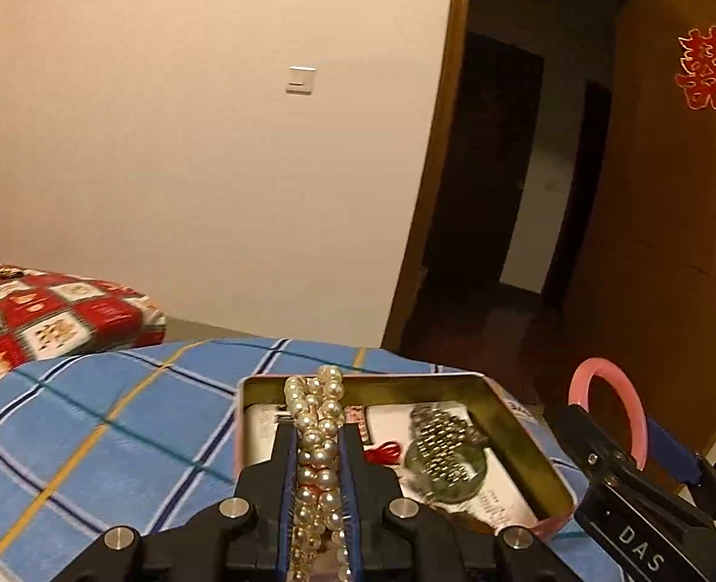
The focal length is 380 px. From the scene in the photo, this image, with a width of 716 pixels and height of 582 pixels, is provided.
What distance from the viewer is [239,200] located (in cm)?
123.0

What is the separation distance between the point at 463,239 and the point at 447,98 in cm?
185.7

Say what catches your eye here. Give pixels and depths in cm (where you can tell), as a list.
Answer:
- blue checked bed cover (65, 437): 18.9 cm
- white pearl bead strand (318, 455)

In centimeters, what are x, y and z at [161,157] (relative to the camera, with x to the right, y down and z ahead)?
(-68.4, -50.4, 116.3)

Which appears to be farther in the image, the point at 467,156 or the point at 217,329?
the point at 467,156

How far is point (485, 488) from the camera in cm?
23.7

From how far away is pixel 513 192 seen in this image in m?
2.740

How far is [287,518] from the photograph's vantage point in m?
0.071

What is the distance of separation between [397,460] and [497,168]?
9.412ft

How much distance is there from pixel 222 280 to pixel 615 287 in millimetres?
1474

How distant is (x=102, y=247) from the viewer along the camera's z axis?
1267 mm

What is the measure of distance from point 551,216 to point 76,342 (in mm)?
3189

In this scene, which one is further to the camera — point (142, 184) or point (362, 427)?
point (142, 184)

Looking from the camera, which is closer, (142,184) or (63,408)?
(63,408)

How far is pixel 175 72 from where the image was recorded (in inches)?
41.56

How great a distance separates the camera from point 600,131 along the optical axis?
8.124ft

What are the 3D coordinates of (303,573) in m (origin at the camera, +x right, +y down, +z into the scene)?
(-0.014, 0.081, 0.086)

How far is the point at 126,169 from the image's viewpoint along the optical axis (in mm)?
1168
